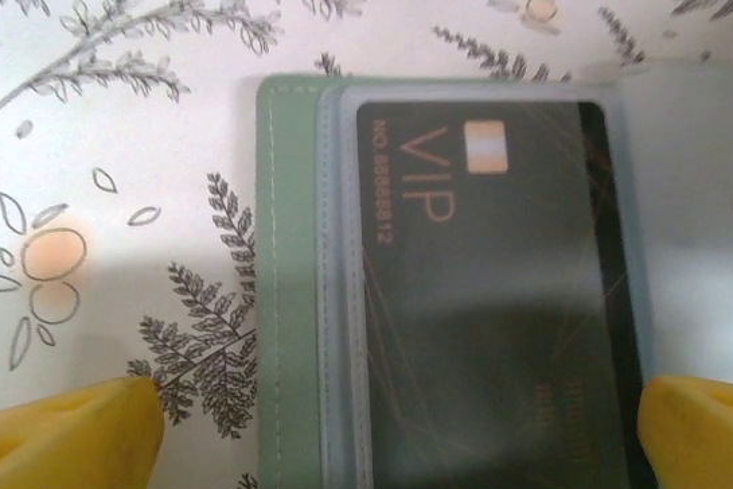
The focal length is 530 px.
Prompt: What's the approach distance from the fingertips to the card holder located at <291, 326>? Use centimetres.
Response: 1.2 cm

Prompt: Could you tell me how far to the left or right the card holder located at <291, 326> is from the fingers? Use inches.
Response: 1.0 in left

